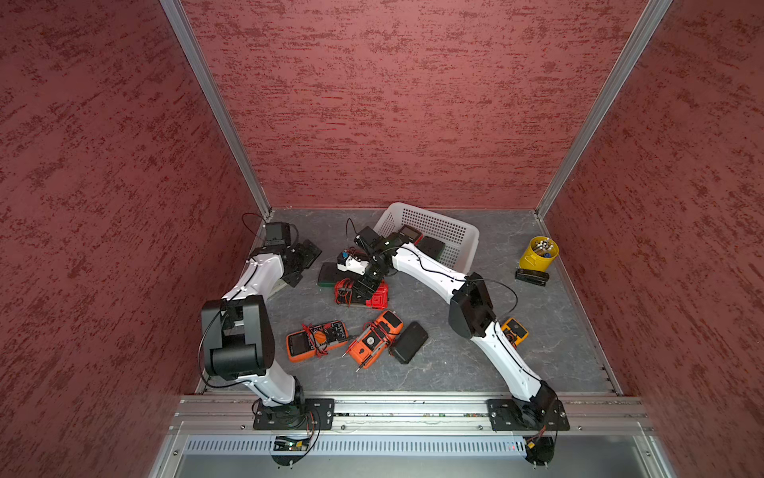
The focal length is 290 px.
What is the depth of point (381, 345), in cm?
83.1
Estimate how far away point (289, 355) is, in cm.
80.7
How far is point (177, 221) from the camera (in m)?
0.754
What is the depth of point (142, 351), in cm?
65.1
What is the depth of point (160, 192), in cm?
69.9
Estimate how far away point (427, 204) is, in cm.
125.6
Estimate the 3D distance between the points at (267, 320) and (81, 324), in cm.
34.9
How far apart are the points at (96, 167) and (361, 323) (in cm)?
71.5
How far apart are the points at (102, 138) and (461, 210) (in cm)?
110.3
